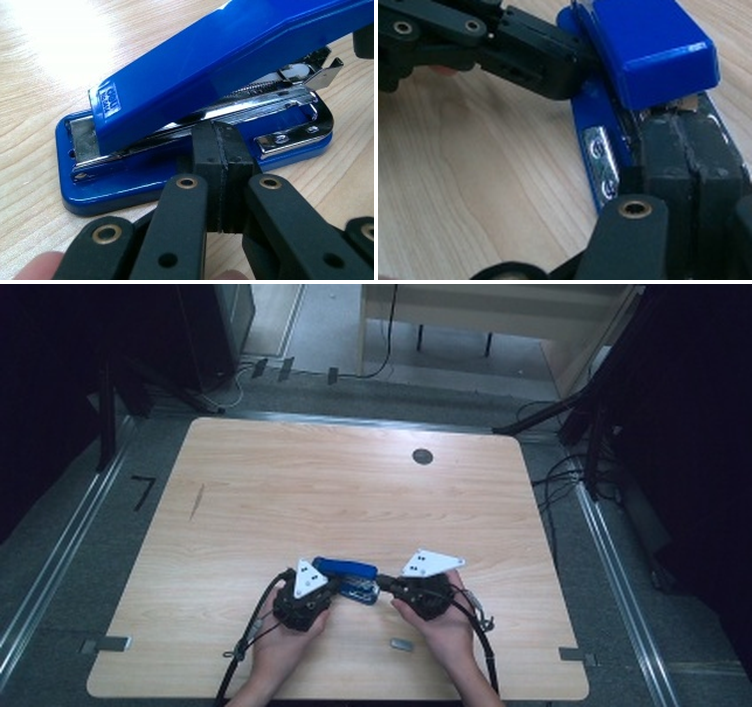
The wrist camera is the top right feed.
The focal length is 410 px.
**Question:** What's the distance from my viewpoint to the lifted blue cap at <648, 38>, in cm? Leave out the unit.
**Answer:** 12

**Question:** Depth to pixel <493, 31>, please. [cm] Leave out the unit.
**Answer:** 16

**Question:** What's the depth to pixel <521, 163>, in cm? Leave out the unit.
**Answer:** 18

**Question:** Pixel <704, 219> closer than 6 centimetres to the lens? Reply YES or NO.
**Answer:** NO

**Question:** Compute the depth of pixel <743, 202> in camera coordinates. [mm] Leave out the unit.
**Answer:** 70

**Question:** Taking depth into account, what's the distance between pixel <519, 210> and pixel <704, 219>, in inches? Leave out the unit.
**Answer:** 4

